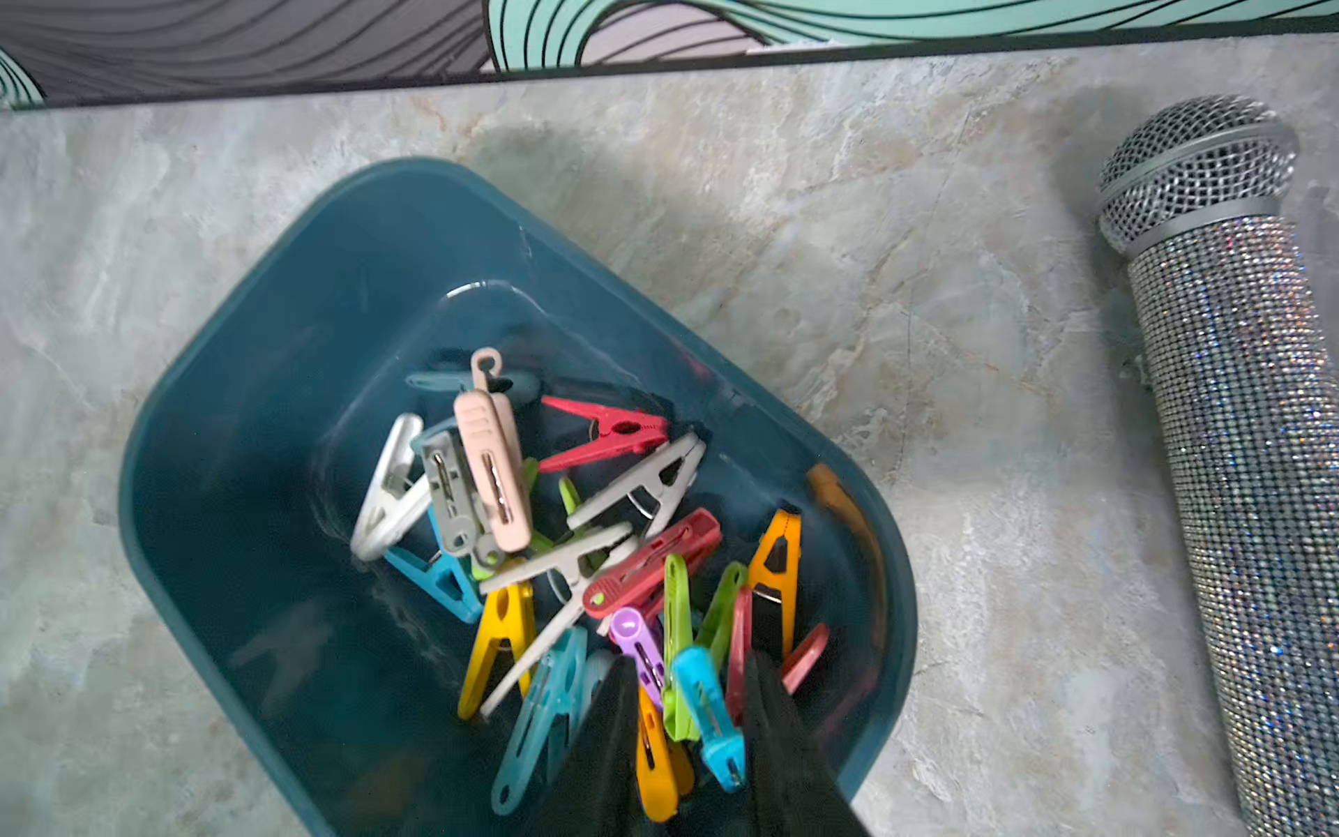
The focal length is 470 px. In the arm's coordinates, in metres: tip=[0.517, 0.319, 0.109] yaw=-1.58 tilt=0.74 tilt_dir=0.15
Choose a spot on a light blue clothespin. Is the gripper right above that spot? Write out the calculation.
Light blue clothespin: at (707, 707)
Going straight down, the gripper lands at: (707, 627)
Offset right in the picture ~ 0.001 m
Offset up in the picture ~ -0.018 m
Picture right, in the arm's axes = (cos(yaw), sin(yaw)) = (cos(-1.58), sin(-1.58)) = (-0.009, -1.000)
Picture up, in the arm's axes = (-sin(yaw), cos(yaw)) = (1.000, -0.009)
Move = offset right * picture right + offset up * picture up = 0.001 * (-0.009, -1.000) + (-0.018) * (1.000, -0.009) = (-0.018, -0.001) m
Target = tip + move = (0.517, 0.319) + (-0.018, -0.001) = (0.499, 0.318) m
Length of the move = sqrt((-0.018)**2 + (-0.001)**2) = 0.018 m
Lined up (within 0.02 m)? 0.018 < 0.02, so yes
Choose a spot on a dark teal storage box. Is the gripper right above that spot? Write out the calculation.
Dark teal storage box: at (289, 435)
Going straight down, the gripper lands at: (707, 627)
Offset right in the picture ~ -0.186 m
Offset up in the picture ~ 0.068 m
Picture right, in the arm's axes = (cos(yaw), sin(yaw)) = (cos(-1.58), sin(-1.58)) = (-0.009, -1.000)
Picture up, in the arm's axes = (-sin(yaw), cos(yaw)) = (1.000, -0.009)
Move = offset right * picture right + offset up * picture up = -0.186 * (-0.009, -1.000) + 0.068 * (1.000, -0.009) = (0.070, 0.185) m
Target = tip + move = (0.517, 0.319) + (0.070, 0.185) = (0.587, 0.504) m
Length of the move = sqrt(0.070**2 + 0.185**2) = 0.198 m
Lined up (within 0.02 m)? 0.198 >= 0.02, so no
